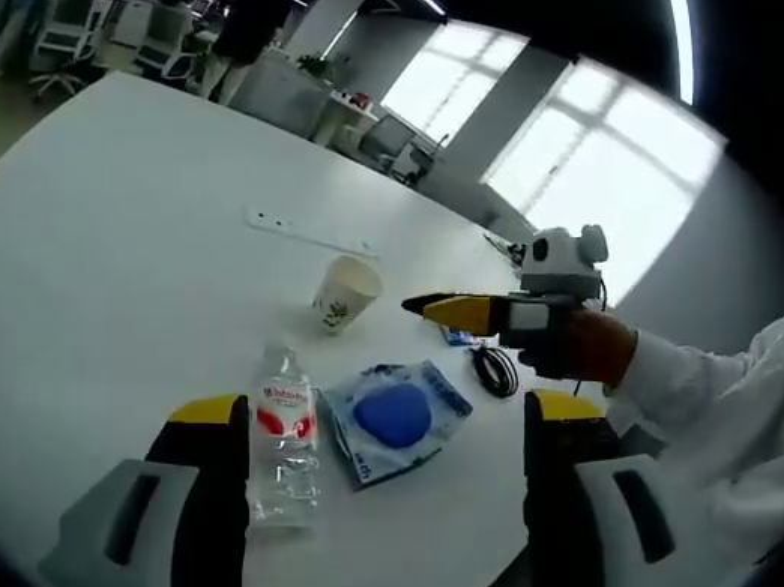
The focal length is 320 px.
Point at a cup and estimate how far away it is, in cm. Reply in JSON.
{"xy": [355, 295], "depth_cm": 35.1}
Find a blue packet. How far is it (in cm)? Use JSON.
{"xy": [395, 415], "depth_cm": 32.2}
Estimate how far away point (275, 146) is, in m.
0.797
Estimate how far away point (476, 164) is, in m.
3.020
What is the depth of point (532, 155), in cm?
261.6
